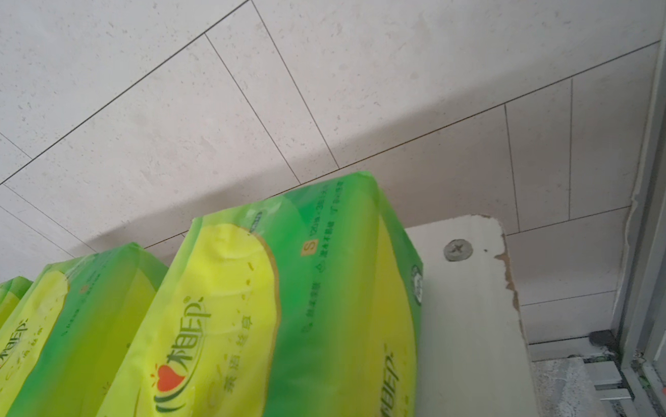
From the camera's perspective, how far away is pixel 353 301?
9.6 centimetres

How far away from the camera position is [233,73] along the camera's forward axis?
24.4 cm

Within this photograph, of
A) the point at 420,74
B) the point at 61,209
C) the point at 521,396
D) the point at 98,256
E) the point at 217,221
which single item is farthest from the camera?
the point at 61,209

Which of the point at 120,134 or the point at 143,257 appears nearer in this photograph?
the point at 143,257

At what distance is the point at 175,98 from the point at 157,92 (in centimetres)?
1.3

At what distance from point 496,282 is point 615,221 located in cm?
24.0

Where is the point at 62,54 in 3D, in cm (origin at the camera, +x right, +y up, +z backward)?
(-19.4, 10.2, -23.5)

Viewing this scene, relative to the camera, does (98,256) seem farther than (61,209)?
No

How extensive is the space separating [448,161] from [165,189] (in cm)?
25.0

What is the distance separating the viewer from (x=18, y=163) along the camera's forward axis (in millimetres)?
296

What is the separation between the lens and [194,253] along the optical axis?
13.6cm

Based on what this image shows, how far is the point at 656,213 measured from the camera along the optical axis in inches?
10.78

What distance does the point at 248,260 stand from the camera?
0.121 meters

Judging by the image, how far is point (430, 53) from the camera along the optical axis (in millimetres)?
235

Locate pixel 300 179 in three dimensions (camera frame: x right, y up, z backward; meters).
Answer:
(-0.030, 0.022, -0.302)

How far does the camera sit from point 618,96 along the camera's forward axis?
252 millimetres

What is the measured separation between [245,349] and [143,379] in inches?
1.59

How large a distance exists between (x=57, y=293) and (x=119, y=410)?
4.89 inches

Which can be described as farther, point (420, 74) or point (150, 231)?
point (150, 231)

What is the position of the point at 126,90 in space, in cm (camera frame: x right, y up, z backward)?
(-15.7, 8.3, -25.2)

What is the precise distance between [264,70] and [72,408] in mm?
215

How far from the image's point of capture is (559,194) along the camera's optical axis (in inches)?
11.94

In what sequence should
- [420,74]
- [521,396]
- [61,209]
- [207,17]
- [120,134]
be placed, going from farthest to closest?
1. [61,209]
2. [120,134]
3. [420,74]
4. [207,17]
5. [521,396]
